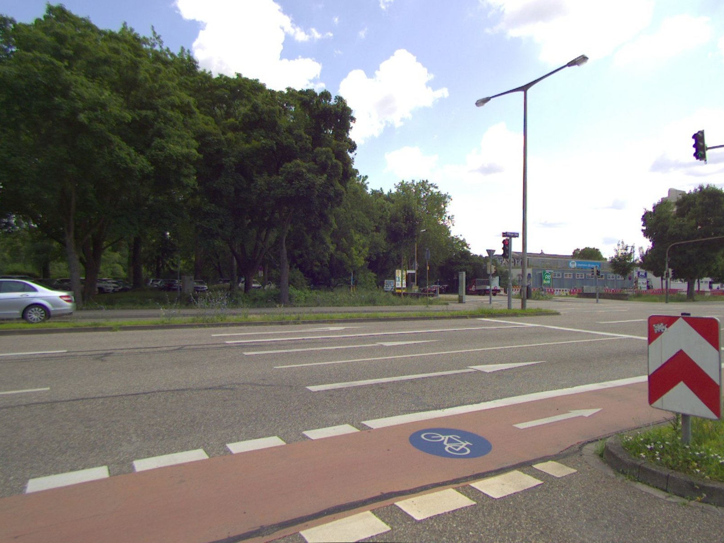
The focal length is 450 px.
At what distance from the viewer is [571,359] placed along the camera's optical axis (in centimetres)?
810

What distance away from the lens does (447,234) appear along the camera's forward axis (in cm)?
6913

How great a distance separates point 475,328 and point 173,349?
795cm

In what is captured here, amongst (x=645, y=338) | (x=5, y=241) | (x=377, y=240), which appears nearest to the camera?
(x=645, y=338)

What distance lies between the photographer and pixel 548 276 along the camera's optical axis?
72412 millimetres

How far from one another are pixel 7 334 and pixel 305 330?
658cm

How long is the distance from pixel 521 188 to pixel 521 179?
0.41 metres

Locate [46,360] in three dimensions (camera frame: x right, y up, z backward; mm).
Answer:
(-5167, -1398, -7304)

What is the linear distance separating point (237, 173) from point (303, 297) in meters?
8.95

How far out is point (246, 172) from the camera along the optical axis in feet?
81.6

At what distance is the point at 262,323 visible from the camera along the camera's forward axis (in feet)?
42.5

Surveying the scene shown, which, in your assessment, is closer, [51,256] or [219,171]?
[219,171]

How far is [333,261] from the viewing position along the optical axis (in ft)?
161

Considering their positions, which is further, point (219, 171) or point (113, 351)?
point (219, 171)

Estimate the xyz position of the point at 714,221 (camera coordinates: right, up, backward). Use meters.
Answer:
(36.78, 5.00, -46.46)

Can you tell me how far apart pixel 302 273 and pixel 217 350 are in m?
38.4

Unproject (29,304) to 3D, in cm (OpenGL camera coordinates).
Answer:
(-1060, -102, -1422)

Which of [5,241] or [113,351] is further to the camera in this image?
[5,241]

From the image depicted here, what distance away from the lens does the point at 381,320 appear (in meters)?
14.4

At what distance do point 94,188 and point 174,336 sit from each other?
1690cm

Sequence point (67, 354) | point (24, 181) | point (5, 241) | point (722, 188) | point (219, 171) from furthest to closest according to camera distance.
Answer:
1. point (5, 241)
2. point (722, 188)
3. point (219, 171)
4. point (24, 181)
5. point (67, 354)

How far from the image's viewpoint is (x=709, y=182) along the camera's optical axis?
46469 mm

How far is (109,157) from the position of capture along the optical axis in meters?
18.2
